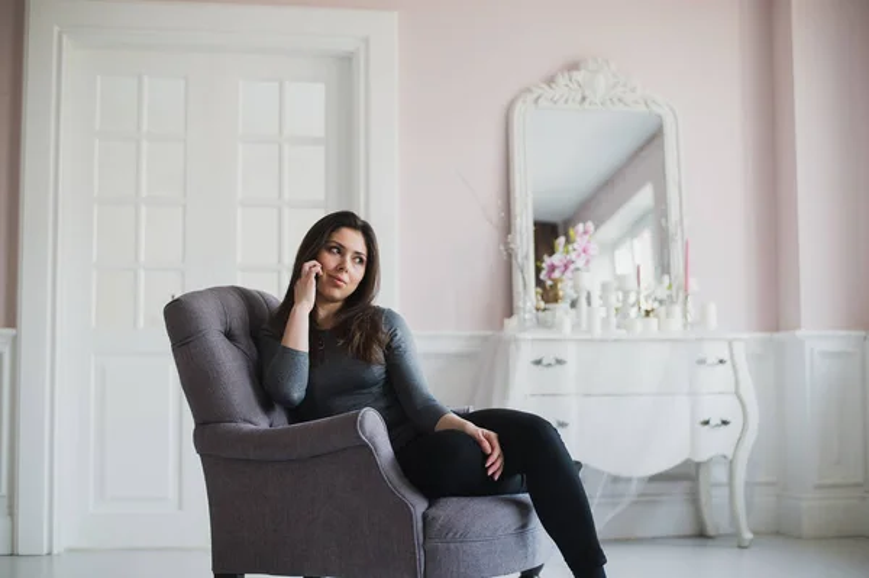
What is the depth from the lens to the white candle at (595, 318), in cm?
361.3
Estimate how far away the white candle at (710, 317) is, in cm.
382.2
